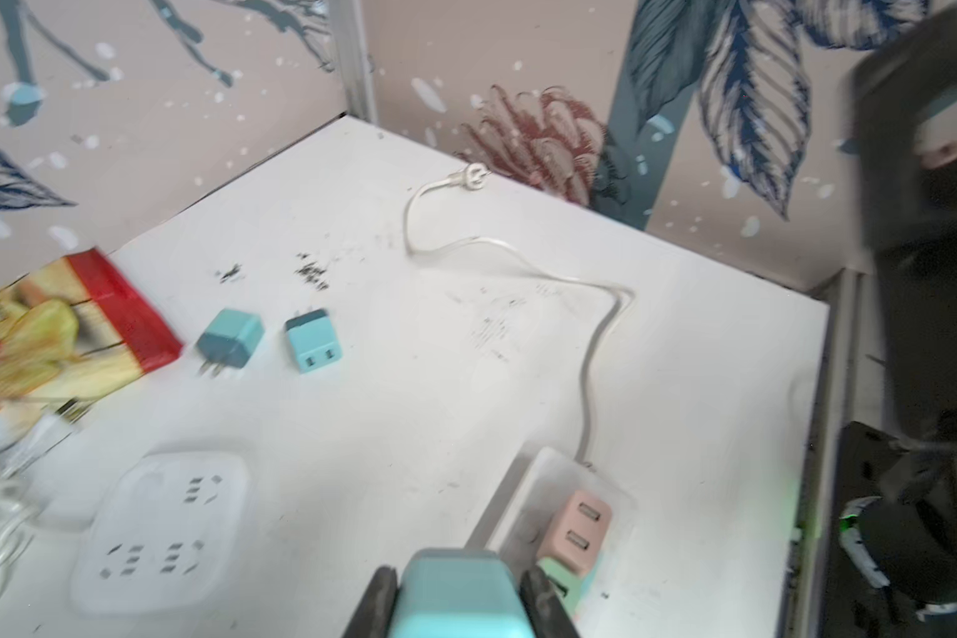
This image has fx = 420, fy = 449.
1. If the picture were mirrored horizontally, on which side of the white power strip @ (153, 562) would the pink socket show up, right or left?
Left.
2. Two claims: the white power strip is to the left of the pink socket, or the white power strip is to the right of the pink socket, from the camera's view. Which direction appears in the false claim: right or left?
Right.
